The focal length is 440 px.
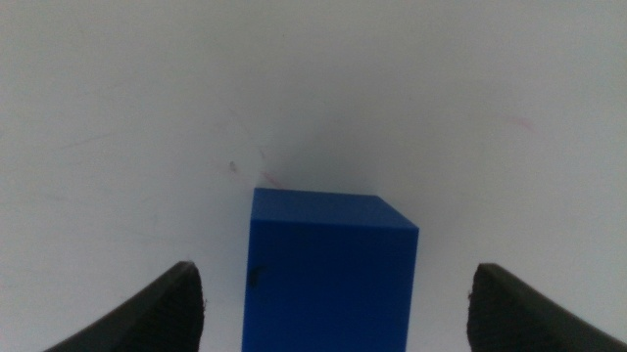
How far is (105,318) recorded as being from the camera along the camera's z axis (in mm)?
87

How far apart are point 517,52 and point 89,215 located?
0.176 metres

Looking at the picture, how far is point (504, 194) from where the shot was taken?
181 millimetres

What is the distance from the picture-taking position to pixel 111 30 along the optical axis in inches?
6.31

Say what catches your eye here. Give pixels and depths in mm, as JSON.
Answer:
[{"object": "blue cube", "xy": [328, 269], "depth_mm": 126}]

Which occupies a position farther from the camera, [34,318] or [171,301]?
[34,318]

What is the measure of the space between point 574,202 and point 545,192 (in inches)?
0.55

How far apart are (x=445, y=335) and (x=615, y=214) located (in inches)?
3.46

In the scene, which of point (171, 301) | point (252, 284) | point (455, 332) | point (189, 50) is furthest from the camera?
point (455, 332)

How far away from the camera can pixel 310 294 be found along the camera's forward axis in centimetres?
12.7

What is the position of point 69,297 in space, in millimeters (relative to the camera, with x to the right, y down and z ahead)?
(-91, 46, 171)

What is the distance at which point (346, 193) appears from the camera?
174 millimetres

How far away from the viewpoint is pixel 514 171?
180mm

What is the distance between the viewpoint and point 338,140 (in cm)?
17.1

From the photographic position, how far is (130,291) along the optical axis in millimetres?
173

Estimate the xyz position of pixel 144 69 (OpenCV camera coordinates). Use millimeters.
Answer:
(-59, -40, 163)

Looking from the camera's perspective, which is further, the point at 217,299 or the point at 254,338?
the point at 217,299

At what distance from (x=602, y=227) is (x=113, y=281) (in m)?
0.201
